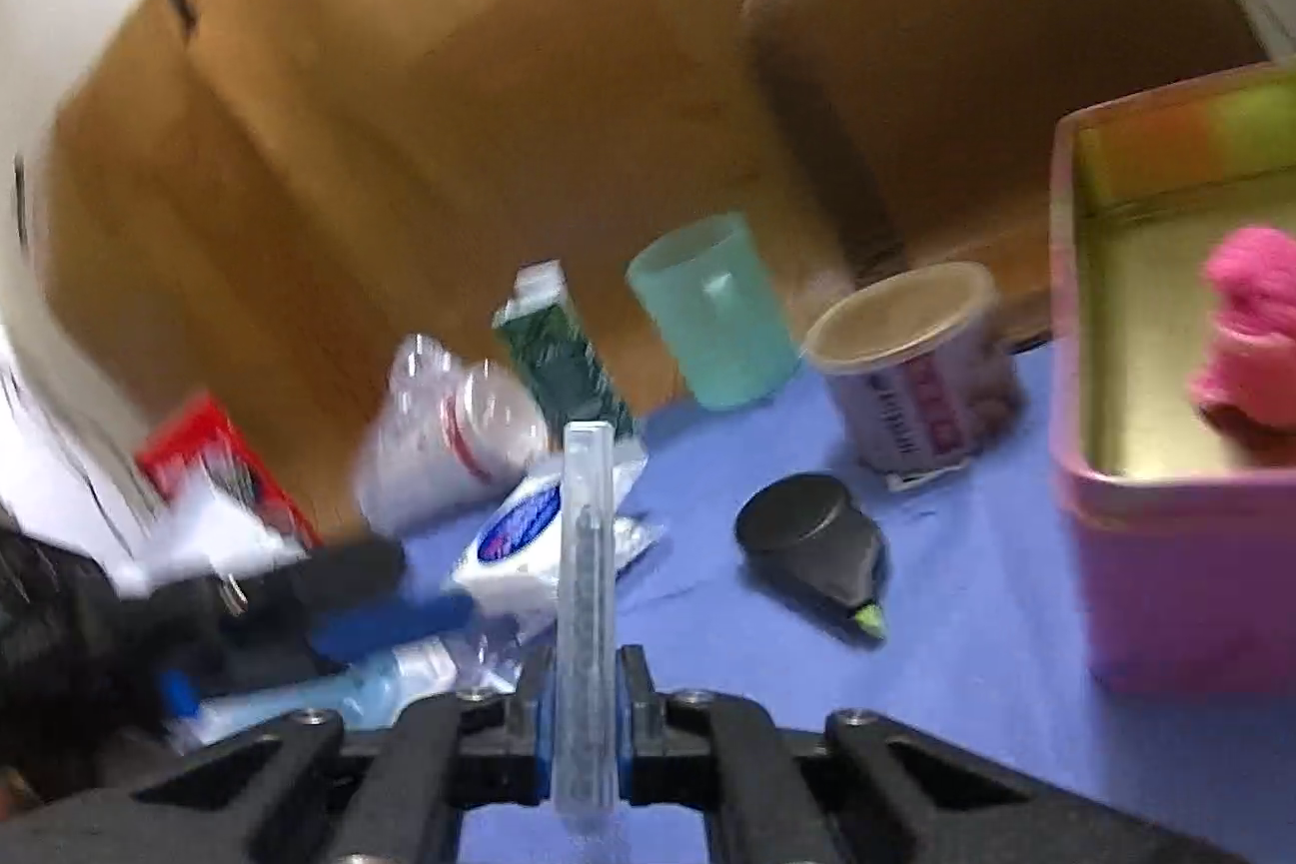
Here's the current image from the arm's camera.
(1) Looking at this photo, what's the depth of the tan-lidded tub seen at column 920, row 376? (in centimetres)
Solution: 25.8 cm
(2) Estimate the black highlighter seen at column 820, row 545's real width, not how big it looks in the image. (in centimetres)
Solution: 4.5 cm
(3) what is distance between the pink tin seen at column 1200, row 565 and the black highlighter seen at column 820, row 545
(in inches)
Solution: 5.9 in
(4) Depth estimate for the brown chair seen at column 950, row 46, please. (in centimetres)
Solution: 35.5 cm
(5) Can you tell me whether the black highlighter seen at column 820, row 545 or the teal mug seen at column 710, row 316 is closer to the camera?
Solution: the black highlighter
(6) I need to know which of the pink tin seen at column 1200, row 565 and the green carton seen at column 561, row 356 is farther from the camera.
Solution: the green carton
